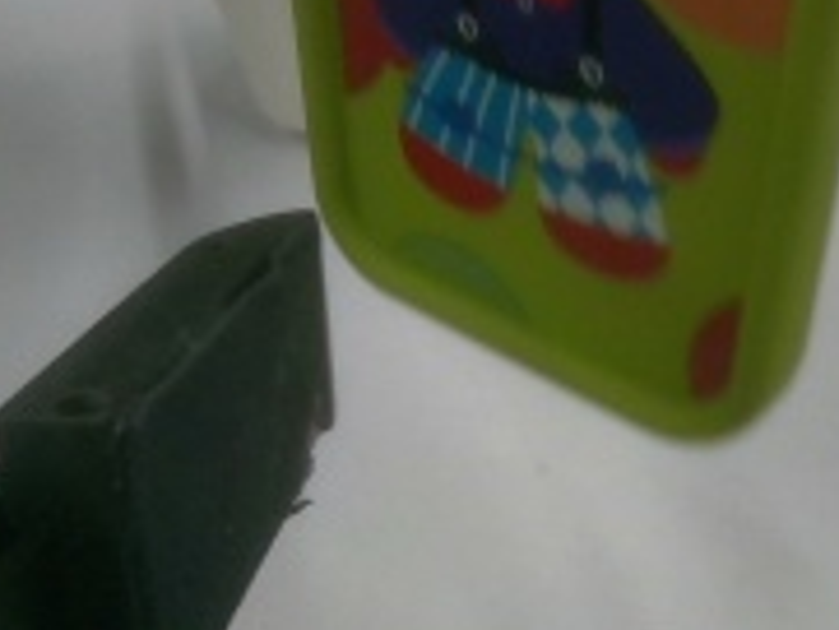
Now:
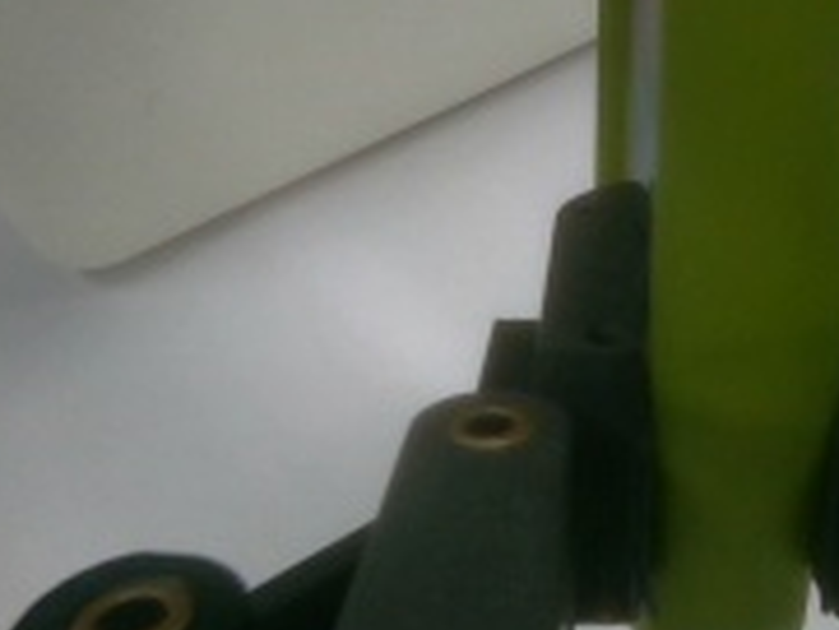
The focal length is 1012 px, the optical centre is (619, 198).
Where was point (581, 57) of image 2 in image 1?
hidden
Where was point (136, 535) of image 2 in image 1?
hidden
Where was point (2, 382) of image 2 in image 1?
[210, 206]
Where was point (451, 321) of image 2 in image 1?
hidden
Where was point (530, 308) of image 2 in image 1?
hidden
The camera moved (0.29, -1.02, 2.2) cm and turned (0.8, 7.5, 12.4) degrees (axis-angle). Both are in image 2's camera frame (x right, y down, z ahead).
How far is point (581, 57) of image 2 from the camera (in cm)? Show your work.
In image 1: hidden, so can't triangulate
Estimated depth ≈ 32.3 cm
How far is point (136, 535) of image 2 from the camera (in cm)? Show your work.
In image 1: hidden, so can't triangulate
Estimated depth ≈ 21.0 cm
